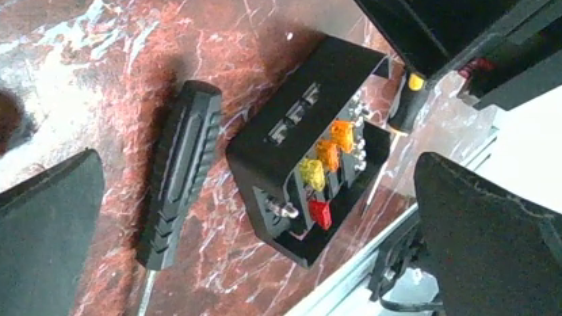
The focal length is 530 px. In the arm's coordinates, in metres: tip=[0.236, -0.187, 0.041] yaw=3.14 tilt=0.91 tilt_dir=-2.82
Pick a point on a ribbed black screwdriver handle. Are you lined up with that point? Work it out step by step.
Ribbed black screwdriver handle: pixel (191, 130)
Spot straight below the gripper: (128, 93)
Error right in the picture ≈ 0.011 m
Error up in the picture ≈ -0.014 m
Picture right, in the arm's axes = (cos(yaw), sin(yaw)) = (cos(3.14), sin(3.14)) = (-1.000, 0.002)
Picture up, in the arm's axes = (-sin(yaw), cos(yaw)) = (-0.002, -1.000)
Move = error right · picture right + error up · picture up = 0.011 · (-1.000, 0.002) + (-0.014) · (-0.002, -1.000) = (-0.011, 0.014) m
New position = tip + move = (0.236, -0.187) + (-0.011, 0.014) = (0.225, -0.173) m
Distance to move = √((-0.011)² + 0.014²) = 0.018 m
Lined up (within 0.02 m)? 0.018 < 0.02, so yes
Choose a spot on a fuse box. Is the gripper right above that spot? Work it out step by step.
Fuse box: pixel (308, 155)
Spot straight below the gripper: (128, 93)
Error right in the picture ≈ 0.069 m
Error up in the picture ≈ -0.061 m
Picture right, in the arm's axes = (cos(yaw), sin(yaw)) = (cos(3.14), sin(3.14)) = (-1.000, 0.002)
Picture up, in the arm's axes = (-sin(yaw), cos(yaw)) = (-0.002, -1.000)
Move = error right · picture right + error up · picture up = 0.069 · (-1.000, 0.002) + (-0.061) · (-0.002, -1.000) = (-0.069, 0.061) m
New position = tip + move = (0.236, -0.187) + (-0.069, 0.061) = (0.167, -0.126) m
Distance to move = √((-0.069)² + 0.061²) = 0.092 m
Lined up (within 0.02 m)? 0.092 ≥ 0.02, so no
